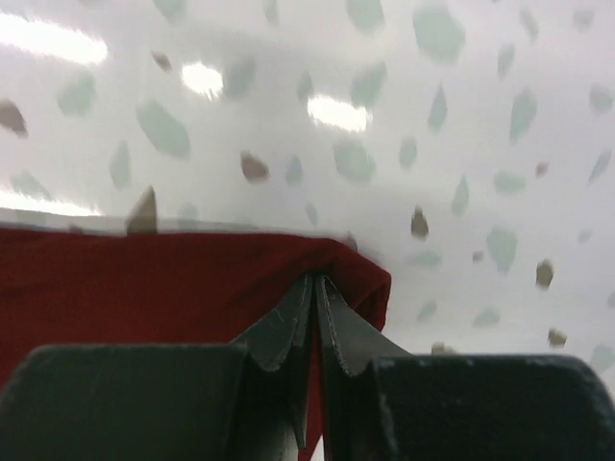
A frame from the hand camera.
Measured from the camera, the point at (588,254) is 16 cm away.
The camera sees the maroon t-shirt at (144,288) at a depth of 14 cm.
The range from the camera to the point at (323,113) is 13 cm.
A string stretched from the maroon t-shirt at (144,288) to the point at (417,206) would measure 11 cm.
